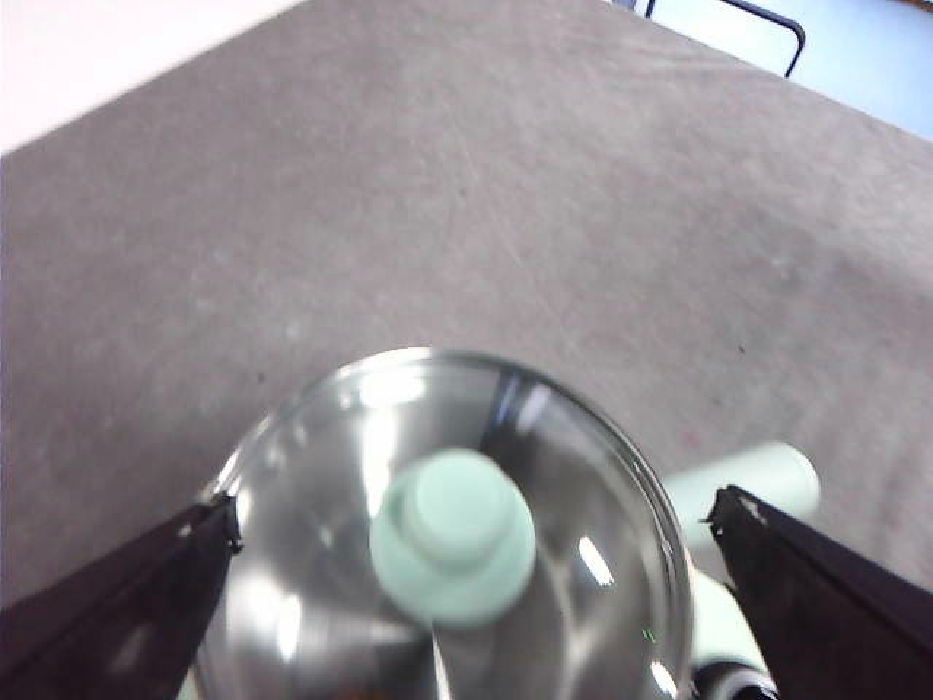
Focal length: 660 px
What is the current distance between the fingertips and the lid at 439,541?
It measures 6.3 centimeters.
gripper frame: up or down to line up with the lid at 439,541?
The gripper should go down.
